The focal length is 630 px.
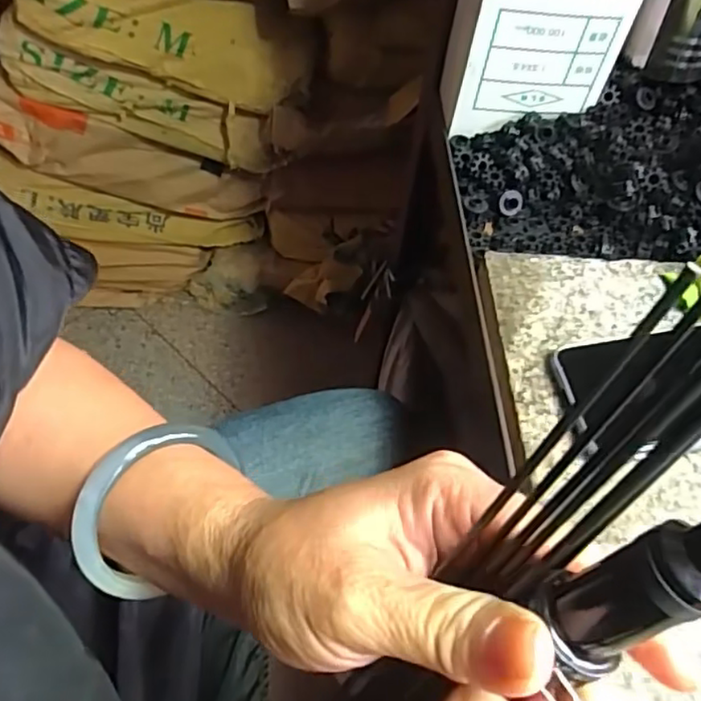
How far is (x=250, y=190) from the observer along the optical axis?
4.065 feet

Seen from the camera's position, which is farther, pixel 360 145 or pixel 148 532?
pixel 360 145

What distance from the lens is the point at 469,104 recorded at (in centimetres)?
50.3

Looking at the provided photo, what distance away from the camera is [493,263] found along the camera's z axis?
0.424 metres

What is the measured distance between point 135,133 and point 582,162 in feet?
3.035

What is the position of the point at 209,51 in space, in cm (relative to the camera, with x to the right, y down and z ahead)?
(-22.3, -47.3, 99.8)

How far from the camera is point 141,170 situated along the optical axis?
1217 millimetres

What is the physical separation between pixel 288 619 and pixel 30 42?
1148 millimetres

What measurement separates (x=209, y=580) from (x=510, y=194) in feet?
1.177

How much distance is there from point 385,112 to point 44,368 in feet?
2.912

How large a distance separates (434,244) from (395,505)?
1.914ft

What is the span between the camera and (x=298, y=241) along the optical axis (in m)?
1.329

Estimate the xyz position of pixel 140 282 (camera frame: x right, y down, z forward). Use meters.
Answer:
(-0.467, -0.152, 1.417)

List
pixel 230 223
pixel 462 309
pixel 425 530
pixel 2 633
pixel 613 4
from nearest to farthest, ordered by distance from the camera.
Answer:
pixel 425 530, pixel 2 633, pixel 613 4, pixel 462 309, pixel 230 223

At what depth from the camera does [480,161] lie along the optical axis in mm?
492

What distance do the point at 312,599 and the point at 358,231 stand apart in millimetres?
1166

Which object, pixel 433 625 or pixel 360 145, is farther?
pixel 360 145

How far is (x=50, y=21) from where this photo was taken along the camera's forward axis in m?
0.967

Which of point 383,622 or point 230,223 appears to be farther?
point 230,223

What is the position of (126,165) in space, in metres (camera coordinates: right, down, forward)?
(-0.426, -0.353, 1.207)

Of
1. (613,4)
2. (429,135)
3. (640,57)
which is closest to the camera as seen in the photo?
(613,4)

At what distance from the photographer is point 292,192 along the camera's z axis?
3.985ft

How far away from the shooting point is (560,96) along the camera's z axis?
49.8cm
